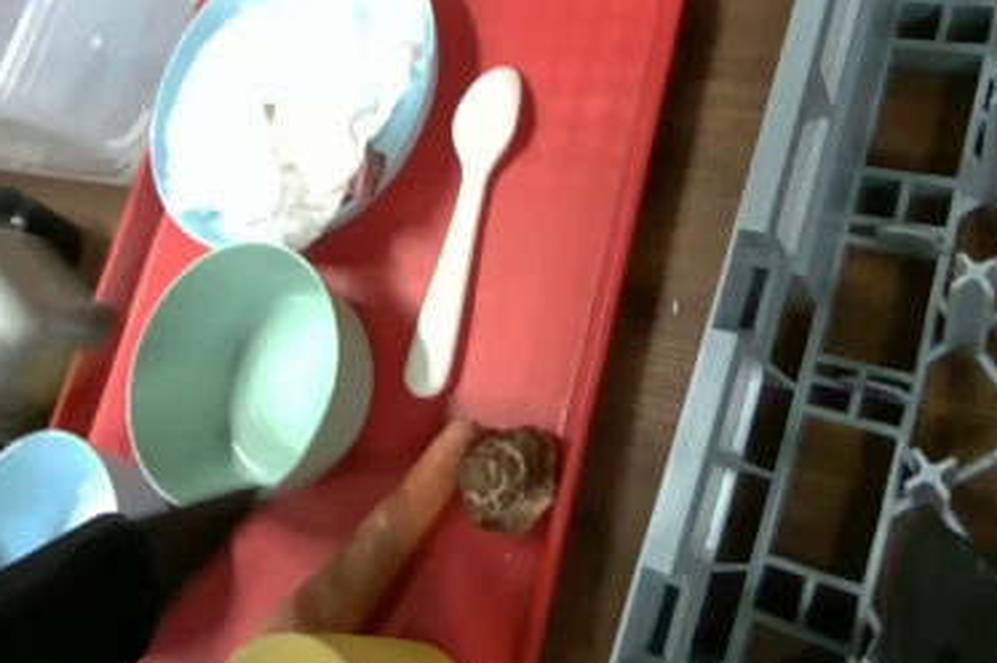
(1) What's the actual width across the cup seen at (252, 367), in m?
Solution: 0.109
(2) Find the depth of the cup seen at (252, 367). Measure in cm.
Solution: 41.3
